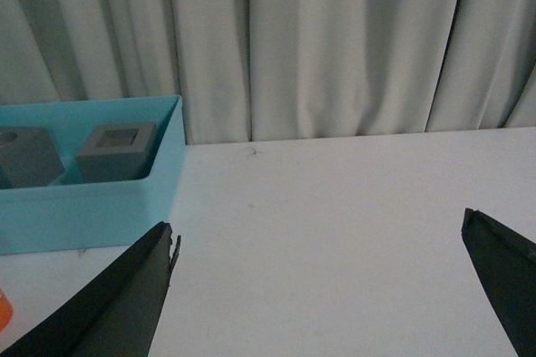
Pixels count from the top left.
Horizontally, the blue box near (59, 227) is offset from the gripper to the left.
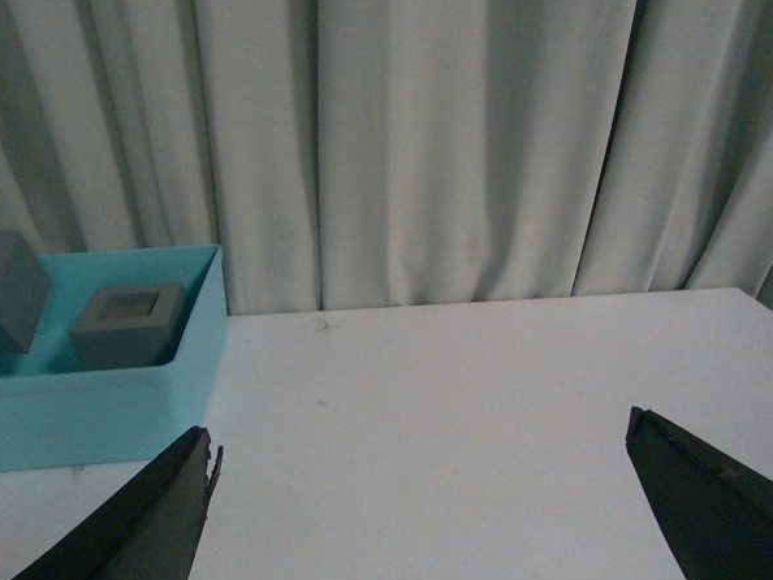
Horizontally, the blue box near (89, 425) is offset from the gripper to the left.
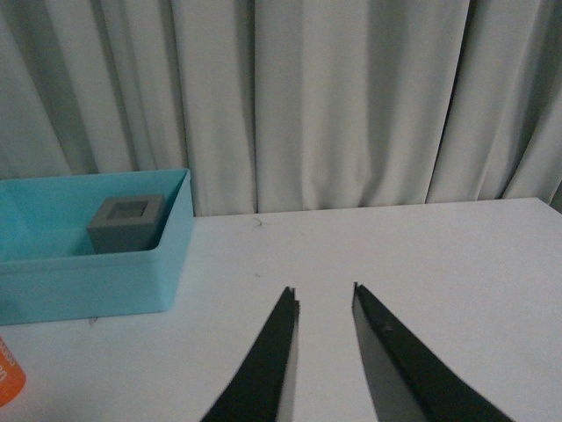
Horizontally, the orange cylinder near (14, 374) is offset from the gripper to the left.
